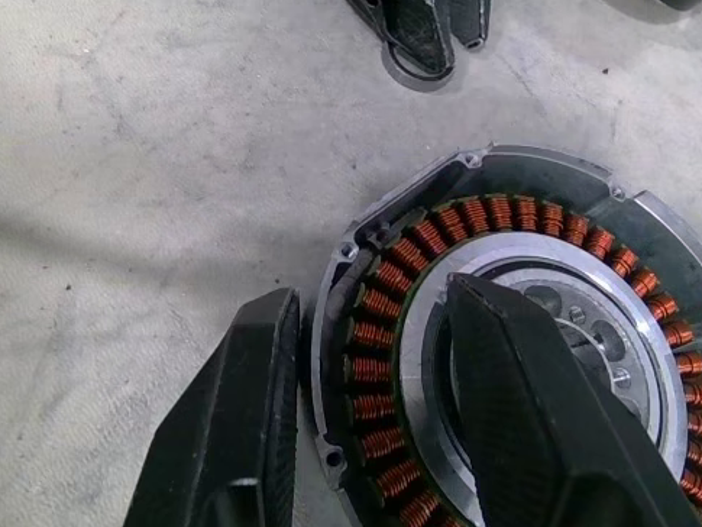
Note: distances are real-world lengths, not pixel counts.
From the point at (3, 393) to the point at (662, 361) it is 12 centimeters.
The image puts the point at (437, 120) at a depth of 15 centimeters.
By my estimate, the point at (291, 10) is 15 centimeters from the camera.
